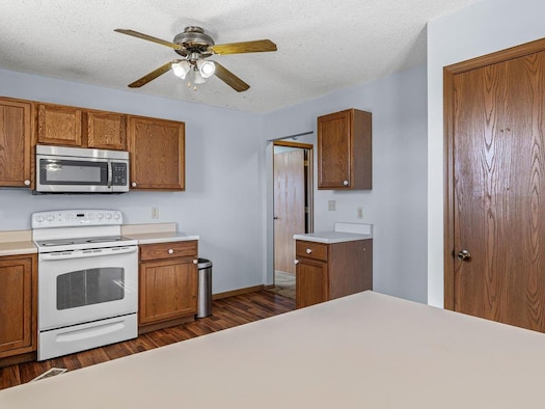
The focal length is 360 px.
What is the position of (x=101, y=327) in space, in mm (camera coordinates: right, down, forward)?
(-1416, 1015, 2971)

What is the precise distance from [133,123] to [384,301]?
295cm

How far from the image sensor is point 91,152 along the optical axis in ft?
10.2

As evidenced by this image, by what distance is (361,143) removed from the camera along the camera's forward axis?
3355 millimetres

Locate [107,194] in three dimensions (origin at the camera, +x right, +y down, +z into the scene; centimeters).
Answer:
(-162, -10, 351)

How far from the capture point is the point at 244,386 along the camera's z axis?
0.63 meters

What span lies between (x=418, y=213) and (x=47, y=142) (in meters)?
3.14

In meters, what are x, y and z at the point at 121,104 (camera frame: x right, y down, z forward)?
(-1.55, -1.03, 3.66)

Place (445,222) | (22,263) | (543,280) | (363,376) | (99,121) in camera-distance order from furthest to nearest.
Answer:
(99,121) > (22,263) > (445,222) > (543,280) > (363,376)

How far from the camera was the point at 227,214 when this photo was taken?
4464 millimetres

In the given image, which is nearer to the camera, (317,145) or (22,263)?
(22,263)

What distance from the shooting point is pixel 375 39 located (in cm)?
253

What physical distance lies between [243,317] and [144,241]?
4.31ft

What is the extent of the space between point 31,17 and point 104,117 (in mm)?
1102

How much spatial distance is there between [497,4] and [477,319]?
6.06 feet

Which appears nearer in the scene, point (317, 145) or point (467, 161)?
point (467, 161)

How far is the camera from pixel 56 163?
2933mm

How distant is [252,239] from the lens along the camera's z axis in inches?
185

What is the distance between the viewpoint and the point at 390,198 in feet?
10.8

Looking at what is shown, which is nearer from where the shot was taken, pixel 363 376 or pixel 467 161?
pixel 363 376

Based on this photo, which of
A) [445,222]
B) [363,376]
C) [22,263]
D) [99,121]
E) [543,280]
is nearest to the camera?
[363,376]

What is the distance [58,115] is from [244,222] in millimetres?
2381

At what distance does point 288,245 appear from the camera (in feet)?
19.2
